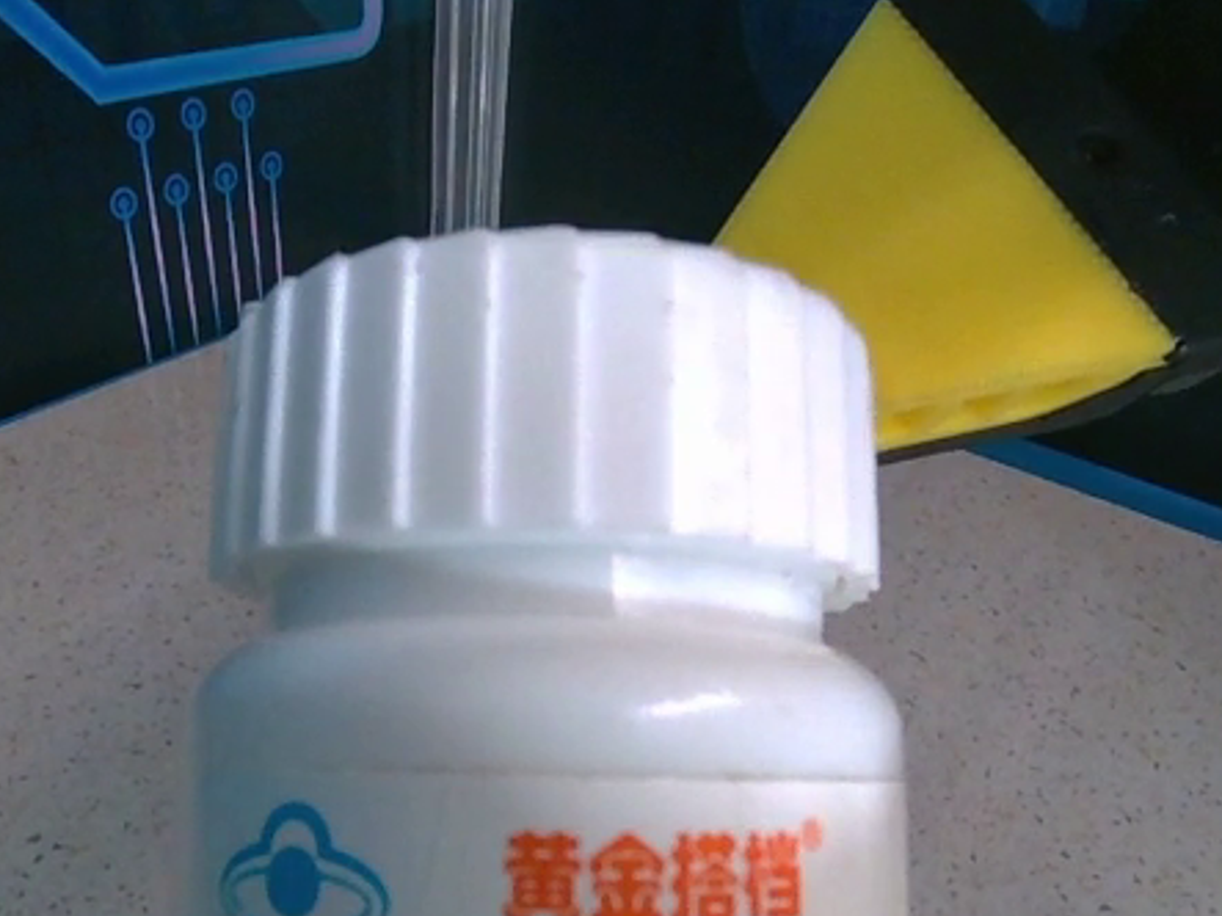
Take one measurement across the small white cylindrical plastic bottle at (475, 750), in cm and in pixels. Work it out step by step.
Real span ~ 3.6 cm
Endpoints: (194, 750), (900, 750)
Span in pixels = 900 - 194 = 706 px
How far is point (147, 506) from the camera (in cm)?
51.9
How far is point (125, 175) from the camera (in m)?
0.600
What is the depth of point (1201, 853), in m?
0.383
